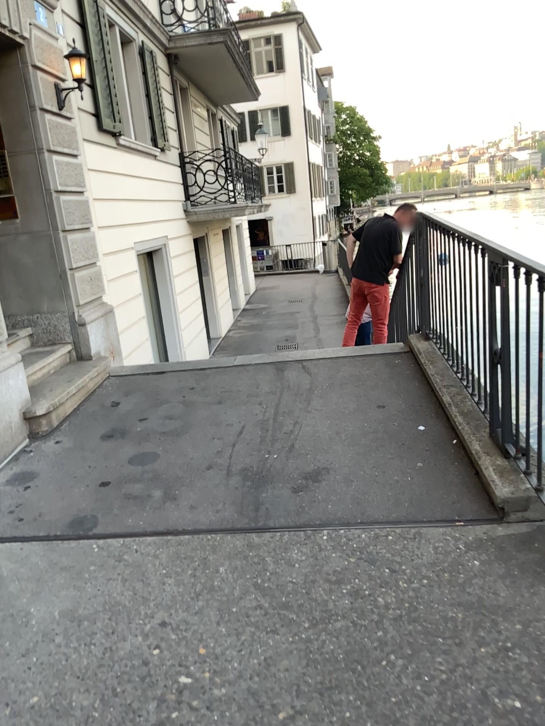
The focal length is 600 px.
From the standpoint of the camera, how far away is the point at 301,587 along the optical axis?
2342 mm

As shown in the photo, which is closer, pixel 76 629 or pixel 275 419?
pixel 76 629

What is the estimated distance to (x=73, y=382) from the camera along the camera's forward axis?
4.64 meters

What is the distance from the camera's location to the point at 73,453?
3762 mm

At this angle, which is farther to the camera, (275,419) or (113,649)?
(275,419)

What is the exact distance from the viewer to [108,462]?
358 centimetres

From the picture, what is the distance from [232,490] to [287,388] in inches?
56.6

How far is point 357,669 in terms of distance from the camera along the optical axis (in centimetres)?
192

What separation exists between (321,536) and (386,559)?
327 mm

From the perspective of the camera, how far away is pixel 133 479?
3.35 metres

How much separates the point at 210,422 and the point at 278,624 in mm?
1970

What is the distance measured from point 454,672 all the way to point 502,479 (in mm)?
1110

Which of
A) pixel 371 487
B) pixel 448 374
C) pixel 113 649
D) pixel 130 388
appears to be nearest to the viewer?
pixel 113 649

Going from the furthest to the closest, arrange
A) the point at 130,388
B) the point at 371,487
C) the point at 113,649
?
the point at 130,388, the point at 371,487, the point at 113,649

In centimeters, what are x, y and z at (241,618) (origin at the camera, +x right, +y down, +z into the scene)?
(-12, 94, 220)

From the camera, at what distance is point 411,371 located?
4.64m

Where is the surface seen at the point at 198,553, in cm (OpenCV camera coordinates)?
(-33, 84, 263)

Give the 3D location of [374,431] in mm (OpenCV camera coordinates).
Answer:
(614, 427, 3664)

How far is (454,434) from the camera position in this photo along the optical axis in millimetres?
3570

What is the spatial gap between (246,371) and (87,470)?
1.77 m

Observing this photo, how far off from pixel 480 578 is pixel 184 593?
1144 mm

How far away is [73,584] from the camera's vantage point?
2.48 m
